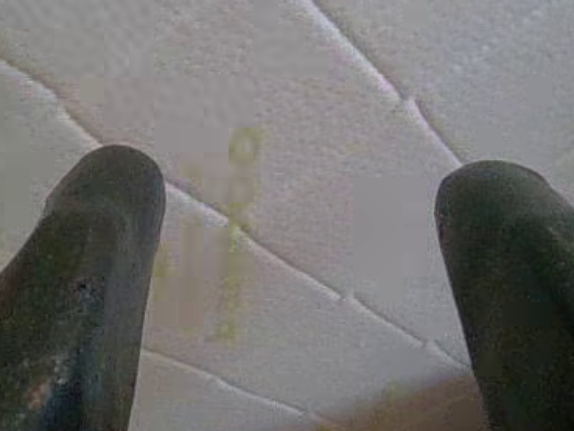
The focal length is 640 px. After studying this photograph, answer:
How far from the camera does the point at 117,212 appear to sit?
0.079m

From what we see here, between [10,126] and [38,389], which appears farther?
[10,126]

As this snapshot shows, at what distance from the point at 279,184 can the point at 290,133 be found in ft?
0.100

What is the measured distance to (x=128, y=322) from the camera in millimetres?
77

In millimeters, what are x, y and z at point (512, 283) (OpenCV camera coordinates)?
(27, 8, 77)

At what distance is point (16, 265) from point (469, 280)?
0.061 meters

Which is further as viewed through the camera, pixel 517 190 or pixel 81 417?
pixel 517 190

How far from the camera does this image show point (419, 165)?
30.0 centimetres

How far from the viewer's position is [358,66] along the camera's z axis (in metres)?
0.244

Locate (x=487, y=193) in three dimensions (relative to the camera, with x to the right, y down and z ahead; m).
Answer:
(0.028, -0.003, 0.090)

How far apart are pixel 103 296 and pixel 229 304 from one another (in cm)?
28.6

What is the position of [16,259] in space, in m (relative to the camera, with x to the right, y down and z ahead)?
(-0.029, 0.005, 0.069)

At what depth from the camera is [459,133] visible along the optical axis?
289 mm

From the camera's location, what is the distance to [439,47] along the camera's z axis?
24.7cm

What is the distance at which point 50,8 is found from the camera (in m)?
0.194

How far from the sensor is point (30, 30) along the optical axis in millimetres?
197

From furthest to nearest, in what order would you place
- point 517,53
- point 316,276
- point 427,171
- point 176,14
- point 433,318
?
point 433,318 → point 316,276 → point 427,171 → point 517,53 → point 176,14

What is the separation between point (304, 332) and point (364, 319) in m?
0.039

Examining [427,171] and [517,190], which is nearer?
[517,190]

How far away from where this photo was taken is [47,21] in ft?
0.645

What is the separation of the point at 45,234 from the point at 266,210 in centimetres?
22.6

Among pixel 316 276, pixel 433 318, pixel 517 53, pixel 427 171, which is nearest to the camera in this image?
pixel 517 53

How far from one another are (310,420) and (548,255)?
1.508 ft
